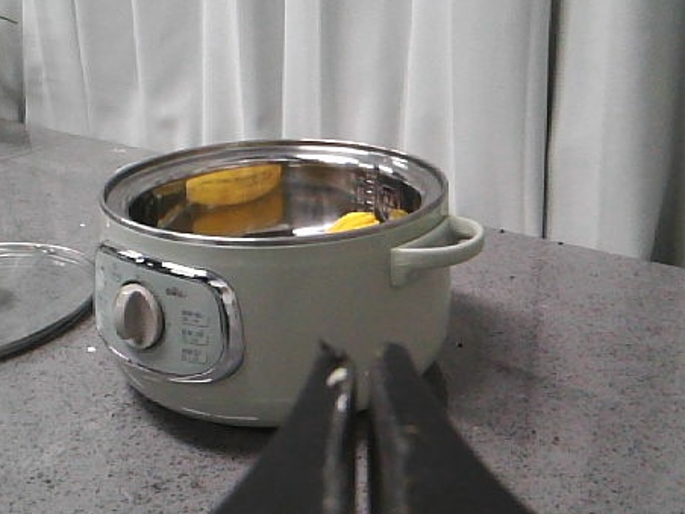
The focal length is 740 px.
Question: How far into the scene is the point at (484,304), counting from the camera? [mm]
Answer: 637 mm

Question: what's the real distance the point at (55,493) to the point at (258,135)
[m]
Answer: 0.651 m

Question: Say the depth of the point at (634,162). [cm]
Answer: 70.8 cm

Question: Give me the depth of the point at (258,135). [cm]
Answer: 100.8 cm

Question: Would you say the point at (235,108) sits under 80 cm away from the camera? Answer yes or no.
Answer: No

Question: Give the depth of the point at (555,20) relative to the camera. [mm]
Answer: 719 mm

